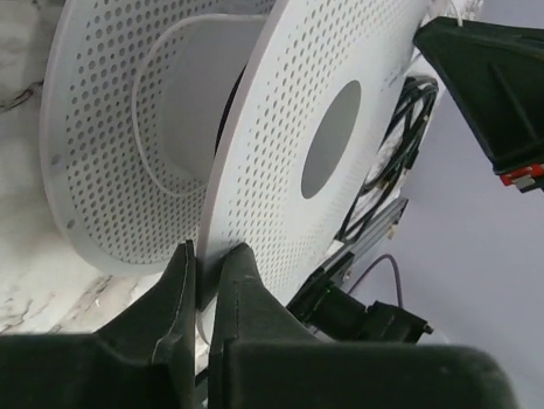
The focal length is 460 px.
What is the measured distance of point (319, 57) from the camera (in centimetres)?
13.6

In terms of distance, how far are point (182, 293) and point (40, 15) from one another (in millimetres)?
104

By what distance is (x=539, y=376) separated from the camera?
0.82 meters

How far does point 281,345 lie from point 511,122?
25.6cm

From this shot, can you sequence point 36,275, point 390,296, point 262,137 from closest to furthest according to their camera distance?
point 262,137, point 36,275, point 390,296

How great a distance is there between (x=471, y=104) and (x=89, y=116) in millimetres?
197

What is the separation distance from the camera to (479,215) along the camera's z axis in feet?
2.58

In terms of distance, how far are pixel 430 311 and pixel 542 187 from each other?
0.71m

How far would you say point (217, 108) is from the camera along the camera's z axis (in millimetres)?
192

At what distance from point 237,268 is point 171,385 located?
0.239 feet

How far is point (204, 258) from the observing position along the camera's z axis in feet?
0.40

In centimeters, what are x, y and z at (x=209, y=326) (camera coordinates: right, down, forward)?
(-1.2, 2.3, 8.7)

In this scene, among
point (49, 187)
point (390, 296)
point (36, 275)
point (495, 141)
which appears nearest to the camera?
point (49, 187)

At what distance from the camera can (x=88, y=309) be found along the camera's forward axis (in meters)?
0.23

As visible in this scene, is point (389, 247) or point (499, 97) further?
point (389, 247)

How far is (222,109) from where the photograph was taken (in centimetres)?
19.2

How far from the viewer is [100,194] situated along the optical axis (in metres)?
0.19

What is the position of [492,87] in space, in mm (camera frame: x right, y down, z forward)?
(114, -61, 245)

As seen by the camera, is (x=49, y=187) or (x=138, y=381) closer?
(x=138, y=381)

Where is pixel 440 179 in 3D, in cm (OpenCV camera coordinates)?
(28.4, -4.3, 79.4)

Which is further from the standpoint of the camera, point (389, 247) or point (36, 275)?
point (389, 247)

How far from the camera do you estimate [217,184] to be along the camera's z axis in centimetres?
11.4

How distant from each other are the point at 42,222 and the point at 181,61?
87mm
